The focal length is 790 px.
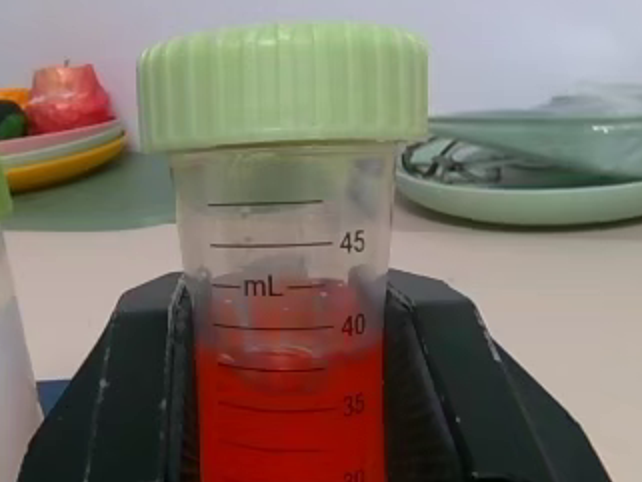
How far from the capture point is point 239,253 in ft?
0.285

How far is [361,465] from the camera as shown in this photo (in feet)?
0.309

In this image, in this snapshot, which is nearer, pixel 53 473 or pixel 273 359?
pixel 53 473

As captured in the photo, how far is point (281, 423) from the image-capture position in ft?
0.295

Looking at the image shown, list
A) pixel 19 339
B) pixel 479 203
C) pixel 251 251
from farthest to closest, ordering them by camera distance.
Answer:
pixel 479 203 → pixel 19 339 → pixel 251 251

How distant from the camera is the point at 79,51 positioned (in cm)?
70.3

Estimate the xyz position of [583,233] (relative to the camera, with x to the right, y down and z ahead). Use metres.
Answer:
(0.126, -0.003, 0.408)

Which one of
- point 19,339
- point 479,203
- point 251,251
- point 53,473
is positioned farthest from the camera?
point 479,203

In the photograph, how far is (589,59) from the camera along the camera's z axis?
0.576m

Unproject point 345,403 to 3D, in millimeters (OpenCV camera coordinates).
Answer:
(3, 18, 91)

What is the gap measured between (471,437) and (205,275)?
3.6cm

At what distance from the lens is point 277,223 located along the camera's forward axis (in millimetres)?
85

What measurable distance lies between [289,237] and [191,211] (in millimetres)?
12

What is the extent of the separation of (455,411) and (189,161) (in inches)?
1.51

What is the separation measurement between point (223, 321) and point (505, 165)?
1.241ft

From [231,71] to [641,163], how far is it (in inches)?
14.93

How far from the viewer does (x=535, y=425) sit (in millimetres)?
71

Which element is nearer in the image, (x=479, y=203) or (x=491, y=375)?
(x=491, y=375)

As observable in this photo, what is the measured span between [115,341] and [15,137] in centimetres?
62.2

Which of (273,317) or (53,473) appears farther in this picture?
(273,317)

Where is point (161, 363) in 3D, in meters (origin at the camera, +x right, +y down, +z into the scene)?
(-0.016, 0.012, 0.079)

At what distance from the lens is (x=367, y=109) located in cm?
8.0

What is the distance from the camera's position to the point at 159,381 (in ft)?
0.248
